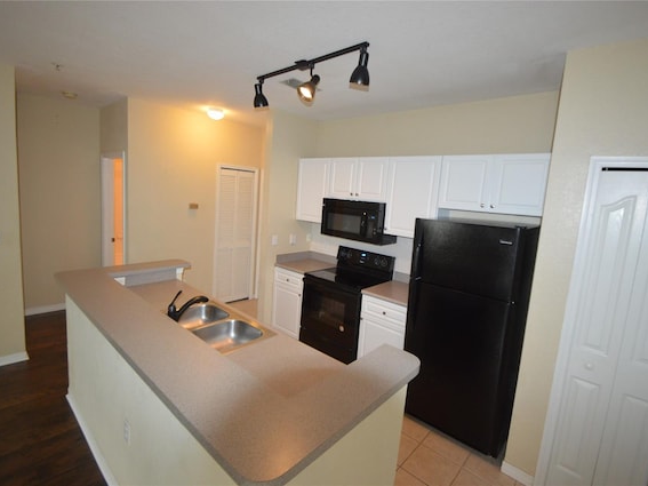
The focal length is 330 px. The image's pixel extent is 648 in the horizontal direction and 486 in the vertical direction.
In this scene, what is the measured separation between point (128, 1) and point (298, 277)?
8.55 ft

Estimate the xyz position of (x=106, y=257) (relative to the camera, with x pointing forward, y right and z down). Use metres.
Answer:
(4.51, -2.94, 0.20)

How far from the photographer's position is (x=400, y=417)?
1348mm

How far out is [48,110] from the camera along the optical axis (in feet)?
12.9

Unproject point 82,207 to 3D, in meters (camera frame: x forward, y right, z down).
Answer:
(4.32, -3.13, -0.46)

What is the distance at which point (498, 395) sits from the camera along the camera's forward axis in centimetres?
224

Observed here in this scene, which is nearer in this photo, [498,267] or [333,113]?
[498,267]

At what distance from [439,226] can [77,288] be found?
2.43m

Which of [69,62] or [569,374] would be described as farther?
[69,62]

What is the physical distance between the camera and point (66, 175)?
13.6 ft

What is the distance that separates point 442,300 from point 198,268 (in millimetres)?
3282

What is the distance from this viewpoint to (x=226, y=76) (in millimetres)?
2609

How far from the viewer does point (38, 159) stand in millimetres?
3940

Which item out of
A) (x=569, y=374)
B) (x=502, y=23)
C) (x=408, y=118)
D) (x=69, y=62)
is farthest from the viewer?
(x=408, y=118)

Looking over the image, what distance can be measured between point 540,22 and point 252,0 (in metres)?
1.36

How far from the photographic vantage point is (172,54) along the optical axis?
2244mm

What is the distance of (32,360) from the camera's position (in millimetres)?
3127

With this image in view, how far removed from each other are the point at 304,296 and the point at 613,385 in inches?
96.6

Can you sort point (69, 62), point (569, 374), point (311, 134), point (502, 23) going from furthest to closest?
1. point (311, 134)
2. point (69, 62)
3. point (569, 374)
4. point (502, 23)

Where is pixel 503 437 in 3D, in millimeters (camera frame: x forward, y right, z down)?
(2433, 1314, 1422)

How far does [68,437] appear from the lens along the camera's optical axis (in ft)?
7.32

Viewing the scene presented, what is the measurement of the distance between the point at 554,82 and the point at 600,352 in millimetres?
1809

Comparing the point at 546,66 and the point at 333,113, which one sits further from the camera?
the point at 333,113
